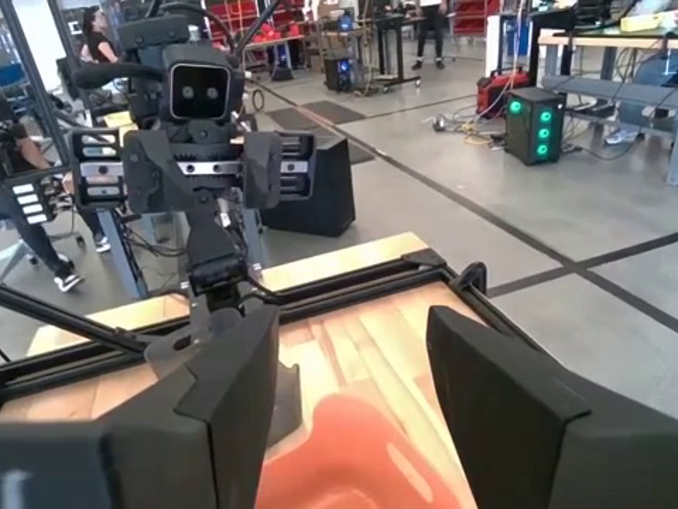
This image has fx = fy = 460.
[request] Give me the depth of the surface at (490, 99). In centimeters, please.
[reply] Depth: 464.2 cm.
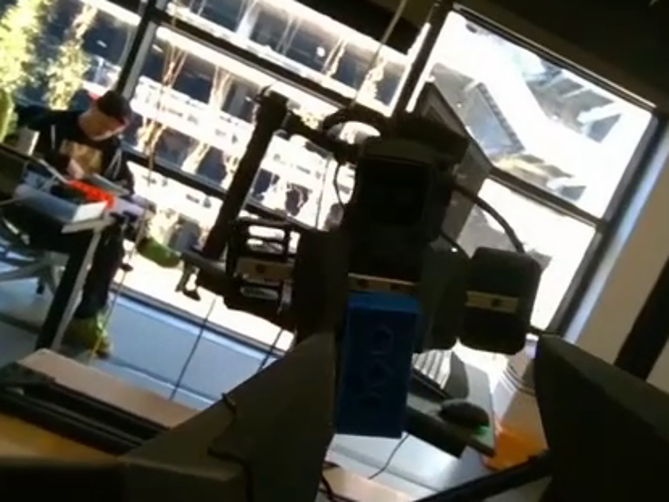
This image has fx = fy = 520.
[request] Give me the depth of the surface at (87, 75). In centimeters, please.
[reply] Depth: 339.7 cm.
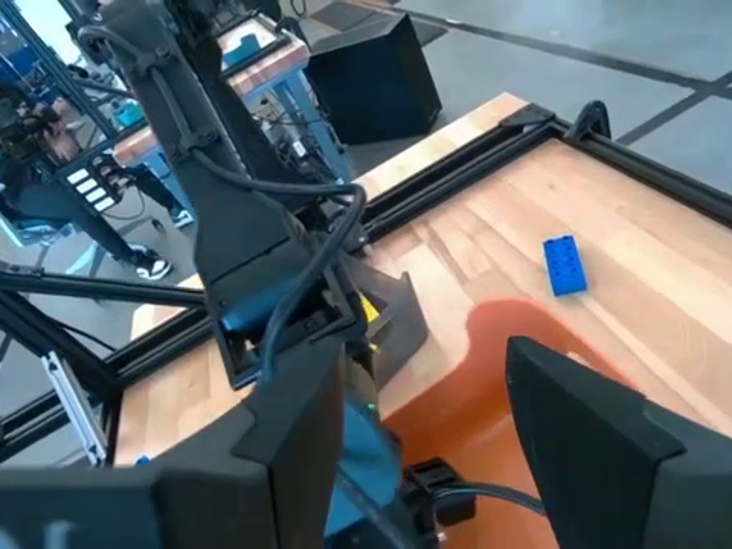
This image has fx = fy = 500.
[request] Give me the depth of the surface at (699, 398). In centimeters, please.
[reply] Depth: 36.6 cm.
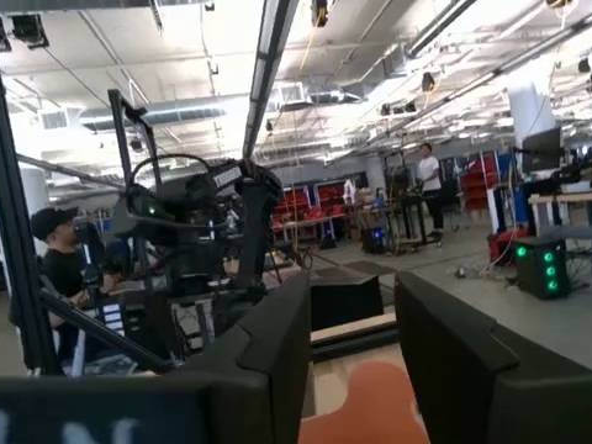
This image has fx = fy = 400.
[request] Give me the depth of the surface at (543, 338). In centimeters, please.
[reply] Depth: 254.4 cm.
